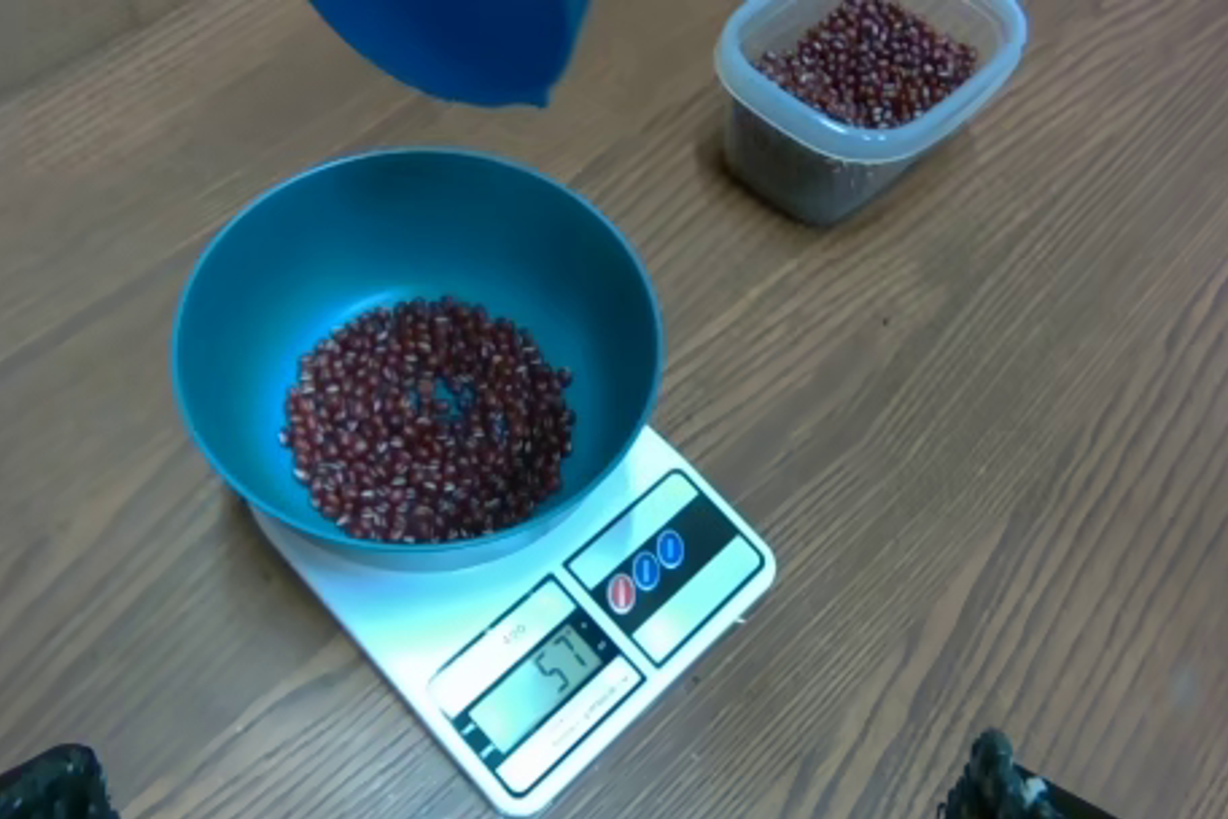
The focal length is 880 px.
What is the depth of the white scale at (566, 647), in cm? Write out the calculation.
Actual span ~ 15.0 cm
Edge pixels: (386, 676), (656, 437)
Span in the image = sqrt((656 - 386)**2 + (676 - 437)**2) = 361 px
Depth = focal length * actual span / span in the image = 880 * 15.0 / 361 = 36.6 cm
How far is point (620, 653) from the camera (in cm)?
34.2
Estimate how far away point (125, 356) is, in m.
0.409
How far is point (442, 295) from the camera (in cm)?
37.5
